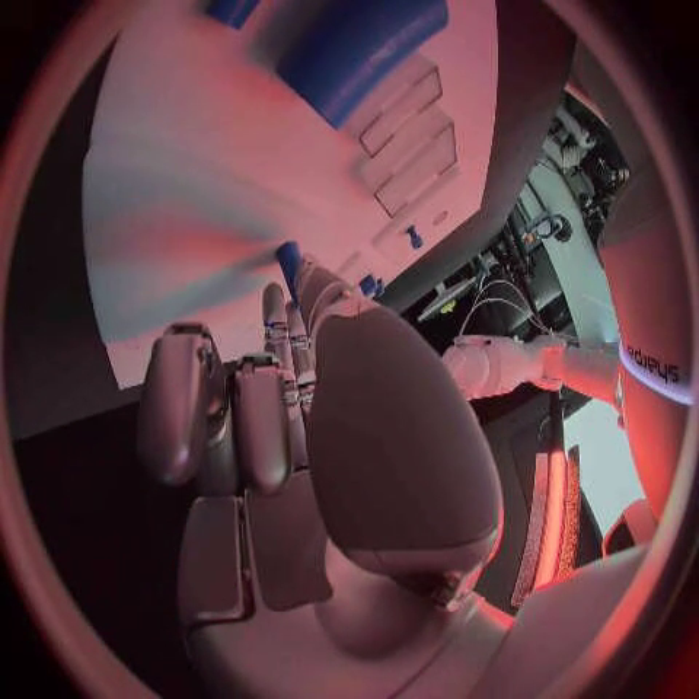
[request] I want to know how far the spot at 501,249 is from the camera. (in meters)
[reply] 0.52
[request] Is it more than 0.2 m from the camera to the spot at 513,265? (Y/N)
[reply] Y
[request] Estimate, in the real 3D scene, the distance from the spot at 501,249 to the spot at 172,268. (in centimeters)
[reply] 82
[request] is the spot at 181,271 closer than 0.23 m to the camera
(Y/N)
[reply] Y
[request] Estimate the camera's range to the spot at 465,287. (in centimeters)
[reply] 141
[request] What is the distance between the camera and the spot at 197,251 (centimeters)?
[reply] 10
